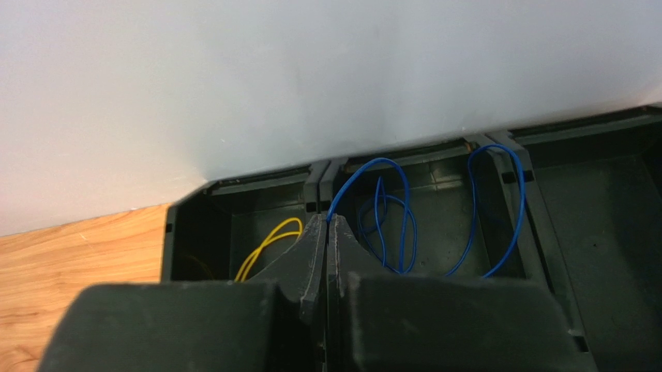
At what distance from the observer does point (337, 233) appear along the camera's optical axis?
0.117m

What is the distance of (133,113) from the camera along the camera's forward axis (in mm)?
199

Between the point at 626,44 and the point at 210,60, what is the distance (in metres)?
0.229

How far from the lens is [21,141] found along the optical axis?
0.213 meters

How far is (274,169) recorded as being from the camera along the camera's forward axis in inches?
11.69

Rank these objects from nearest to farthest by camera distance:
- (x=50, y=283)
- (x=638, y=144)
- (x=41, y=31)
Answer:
(x=41, y=31)
(x=638, y=144)
(x=50, y=283)

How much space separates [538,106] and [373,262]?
0.222 metres

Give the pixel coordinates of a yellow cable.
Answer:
[268,241]

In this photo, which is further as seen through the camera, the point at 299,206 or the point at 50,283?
the point at 50,283

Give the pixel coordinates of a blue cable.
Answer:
(405, 219)

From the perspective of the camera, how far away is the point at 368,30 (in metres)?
0.158

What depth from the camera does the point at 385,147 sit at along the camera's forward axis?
0.281m

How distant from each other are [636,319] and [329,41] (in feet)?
0.874

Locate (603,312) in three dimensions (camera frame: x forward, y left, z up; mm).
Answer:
(225, -189, -87)

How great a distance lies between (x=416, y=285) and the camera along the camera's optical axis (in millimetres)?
34

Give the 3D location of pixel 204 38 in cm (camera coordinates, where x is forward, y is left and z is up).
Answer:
(15.1, 5.6, 6.7)

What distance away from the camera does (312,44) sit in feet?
0.533

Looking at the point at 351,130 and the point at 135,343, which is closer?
the point at 135,343

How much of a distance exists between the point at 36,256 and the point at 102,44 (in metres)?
0.356
